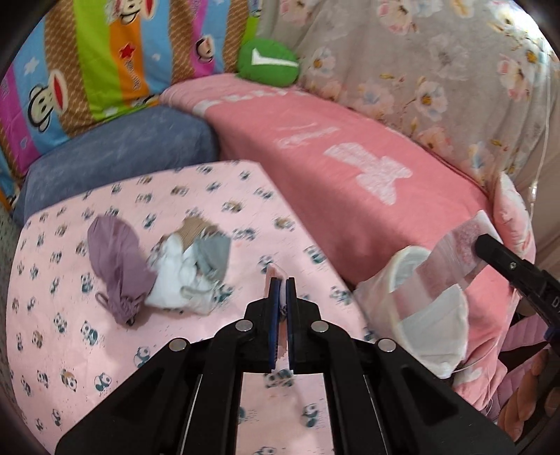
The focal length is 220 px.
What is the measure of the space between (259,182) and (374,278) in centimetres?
30.3

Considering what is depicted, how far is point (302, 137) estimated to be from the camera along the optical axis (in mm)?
551

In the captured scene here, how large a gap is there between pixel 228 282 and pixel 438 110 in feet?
3.305

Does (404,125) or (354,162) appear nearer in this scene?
(354,162)

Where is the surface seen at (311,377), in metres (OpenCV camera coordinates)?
(0.033, 0.185, 0.222)

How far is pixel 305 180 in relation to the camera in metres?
0.487

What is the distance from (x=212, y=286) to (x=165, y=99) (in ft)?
2.971

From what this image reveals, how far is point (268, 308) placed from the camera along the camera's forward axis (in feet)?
0.317

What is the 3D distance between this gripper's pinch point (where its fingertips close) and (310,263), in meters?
0.216

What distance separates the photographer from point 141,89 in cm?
60.5

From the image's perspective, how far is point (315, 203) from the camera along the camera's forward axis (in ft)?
1.646

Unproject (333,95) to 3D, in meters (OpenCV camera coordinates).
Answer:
(0.259, -0.711, 0.968)

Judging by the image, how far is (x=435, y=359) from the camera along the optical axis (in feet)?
0.935

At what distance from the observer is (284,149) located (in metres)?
0.500

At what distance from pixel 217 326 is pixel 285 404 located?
0.131m

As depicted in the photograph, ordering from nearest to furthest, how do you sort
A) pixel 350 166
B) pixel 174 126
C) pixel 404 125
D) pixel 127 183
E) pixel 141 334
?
pixel 141 334
pixel 127 183
pixel 350 166
pixel 174 126
pixel 404 125

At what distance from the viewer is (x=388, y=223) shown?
40.9cm

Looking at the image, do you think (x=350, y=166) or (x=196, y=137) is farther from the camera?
(x=196, y=137)

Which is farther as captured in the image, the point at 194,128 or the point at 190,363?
the point at 194,128

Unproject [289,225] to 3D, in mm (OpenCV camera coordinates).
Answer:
(8, -7, 387)

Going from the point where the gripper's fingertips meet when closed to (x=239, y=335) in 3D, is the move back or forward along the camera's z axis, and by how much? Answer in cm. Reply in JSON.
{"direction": "back", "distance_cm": 5.6}

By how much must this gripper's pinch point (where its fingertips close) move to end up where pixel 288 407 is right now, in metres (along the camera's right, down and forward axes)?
(0.004, 0.176, 0.061)

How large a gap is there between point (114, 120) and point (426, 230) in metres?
1.131

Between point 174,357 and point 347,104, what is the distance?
3.876 ft

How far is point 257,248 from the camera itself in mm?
340

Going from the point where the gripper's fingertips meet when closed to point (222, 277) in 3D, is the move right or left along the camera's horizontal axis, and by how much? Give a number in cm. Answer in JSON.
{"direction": "left", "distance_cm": 8.6}

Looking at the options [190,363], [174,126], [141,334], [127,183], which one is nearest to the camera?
[190,363]
